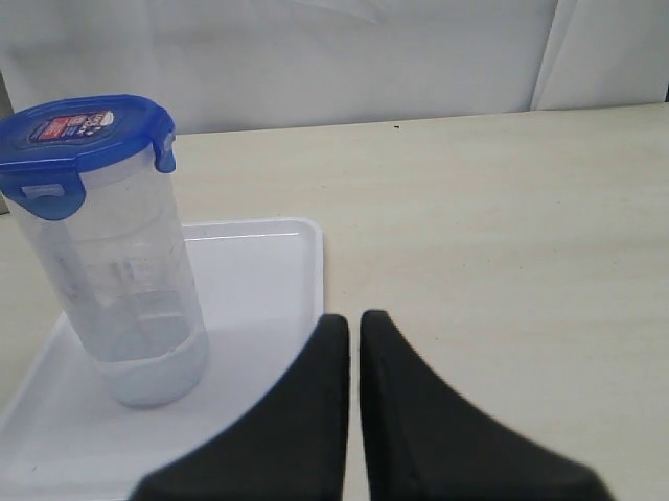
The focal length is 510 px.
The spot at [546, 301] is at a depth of 386 millimeters.
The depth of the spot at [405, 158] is 594 millimeters.
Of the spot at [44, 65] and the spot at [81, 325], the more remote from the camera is the spot at [44, 65].
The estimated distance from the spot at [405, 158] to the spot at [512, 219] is 161 millimeters.
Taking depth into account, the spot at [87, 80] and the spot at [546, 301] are 576 millimeters apart.
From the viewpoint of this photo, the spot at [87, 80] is 638 millimeters away.
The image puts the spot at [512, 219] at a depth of 477 millimeters.
